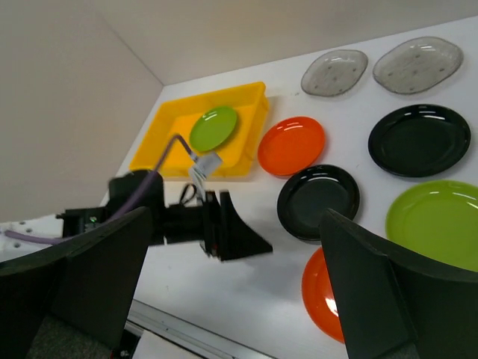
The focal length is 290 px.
[INFO] measured depth of the green plate at pixel (x=432, y=218): 42.9 centimetres
[INFO] the orange plate at pixel (x=291, y=146) width, estimated: 14.9 centimetres
[INFO] the black plate at pixel (x=419, y=140)/the orange plate at pixel (x=291, y=146) closer to camera: the black plate
